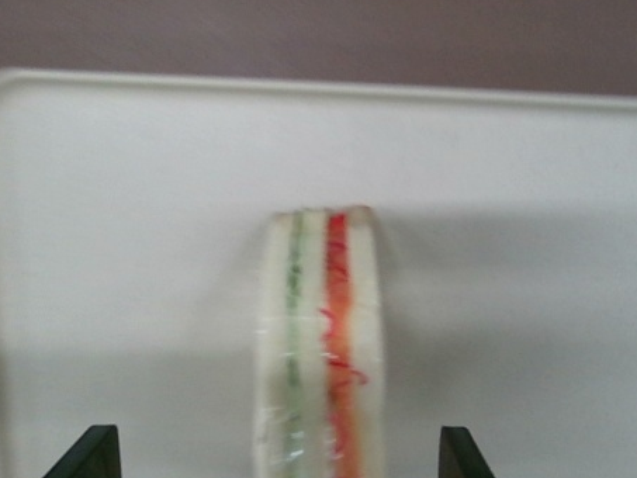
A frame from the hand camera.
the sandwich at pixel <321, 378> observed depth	19.5 centimetres
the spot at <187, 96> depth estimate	25.5 centimetres
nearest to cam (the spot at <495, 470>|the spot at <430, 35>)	The spot at <430, 35>
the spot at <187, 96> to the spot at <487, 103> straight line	13.9 centimetres
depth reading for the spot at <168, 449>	29.0 centimetres
